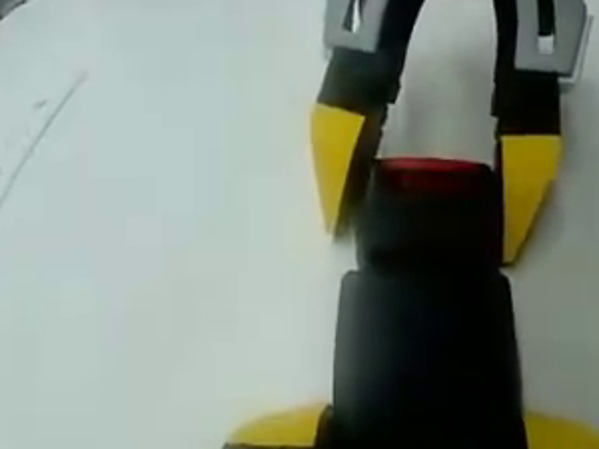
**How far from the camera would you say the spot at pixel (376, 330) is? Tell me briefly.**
Approximately 10.6 cm.

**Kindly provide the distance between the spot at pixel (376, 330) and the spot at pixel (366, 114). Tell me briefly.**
Best guess: 8.1 cm.

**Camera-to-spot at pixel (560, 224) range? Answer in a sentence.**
It's 14.8 cm away.

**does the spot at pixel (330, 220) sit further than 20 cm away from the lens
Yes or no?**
No.

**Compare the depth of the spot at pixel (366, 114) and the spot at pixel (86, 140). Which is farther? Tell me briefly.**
Probably the spot at pixel (86, 140).

